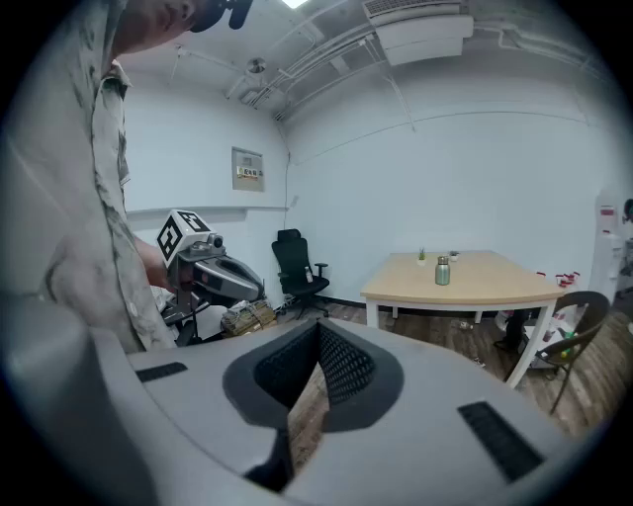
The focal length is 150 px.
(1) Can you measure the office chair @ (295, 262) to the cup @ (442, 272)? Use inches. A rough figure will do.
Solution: Somewhere around 68 inches.
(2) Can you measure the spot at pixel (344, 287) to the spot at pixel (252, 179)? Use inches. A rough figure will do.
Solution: Somewhere around 74 inches.
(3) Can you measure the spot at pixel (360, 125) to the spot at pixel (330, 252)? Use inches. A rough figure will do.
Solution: Somewhere around 66 inches.
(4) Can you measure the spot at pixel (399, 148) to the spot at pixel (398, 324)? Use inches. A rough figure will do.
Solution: Somewhere around 73 inches.
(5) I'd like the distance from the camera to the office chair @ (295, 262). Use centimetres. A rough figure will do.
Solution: Roughly 206 centimetres from the viewpoint.
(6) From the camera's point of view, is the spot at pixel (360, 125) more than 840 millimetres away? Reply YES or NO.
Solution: YES
